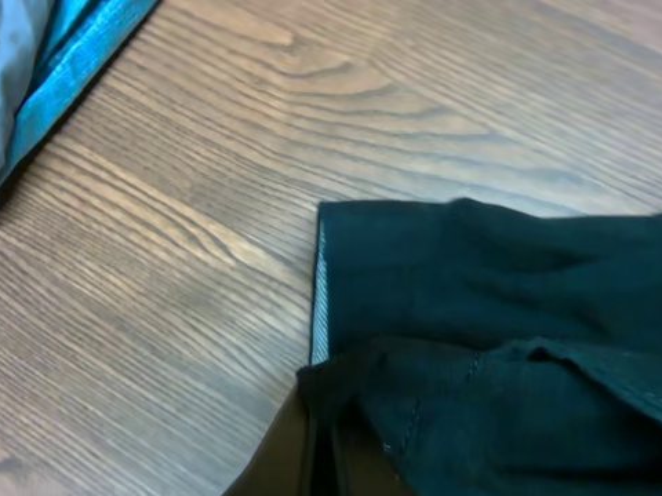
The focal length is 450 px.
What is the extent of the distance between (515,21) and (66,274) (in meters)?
0.301

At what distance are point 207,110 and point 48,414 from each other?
0.621 feet

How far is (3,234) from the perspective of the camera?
0.834 feet

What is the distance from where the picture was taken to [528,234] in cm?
21.8

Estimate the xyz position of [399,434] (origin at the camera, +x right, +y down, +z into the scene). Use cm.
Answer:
(3.3, 9.1, 21.8)

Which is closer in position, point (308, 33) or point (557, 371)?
point (557, 371)

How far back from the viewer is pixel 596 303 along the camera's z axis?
0.220 meters

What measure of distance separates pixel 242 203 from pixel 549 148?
0.581 feet

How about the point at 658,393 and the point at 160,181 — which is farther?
the point at 160,181

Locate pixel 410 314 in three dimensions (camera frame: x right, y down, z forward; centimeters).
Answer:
(3.9, 3.3, 22.1)

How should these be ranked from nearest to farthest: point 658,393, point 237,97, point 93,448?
point 658,393 < point 93,448 < point 237,97

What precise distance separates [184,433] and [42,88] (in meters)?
0.200

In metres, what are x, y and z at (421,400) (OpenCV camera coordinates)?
(0.044, 0.075, 0.220)

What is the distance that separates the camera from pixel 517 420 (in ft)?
0.709

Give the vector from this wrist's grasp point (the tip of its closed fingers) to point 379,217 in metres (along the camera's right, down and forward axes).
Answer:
(0.026, -0.049, 0.127)

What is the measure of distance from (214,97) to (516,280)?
0.648ft

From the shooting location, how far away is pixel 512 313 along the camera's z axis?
222 millimetres

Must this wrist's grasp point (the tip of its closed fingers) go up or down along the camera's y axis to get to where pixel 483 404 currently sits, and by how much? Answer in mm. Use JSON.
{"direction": "down", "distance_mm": 42}

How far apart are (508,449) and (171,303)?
0.188m

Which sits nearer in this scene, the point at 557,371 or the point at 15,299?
the point at 557,371

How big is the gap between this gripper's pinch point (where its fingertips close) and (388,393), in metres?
0.133

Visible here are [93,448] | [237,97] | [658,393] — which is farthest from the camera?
[237,97]

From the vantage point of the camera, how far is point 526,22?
26.9 centimetres

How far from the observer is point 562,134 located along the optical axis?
0.255 meters

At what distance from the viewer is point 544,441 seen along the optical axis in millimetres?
215

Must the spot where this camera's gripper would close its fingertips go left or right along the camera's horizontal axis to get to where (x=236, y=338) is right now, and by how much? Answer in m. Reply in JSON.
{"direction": "left", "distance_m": 0.049}

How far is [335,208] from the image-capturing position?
9.05 inches
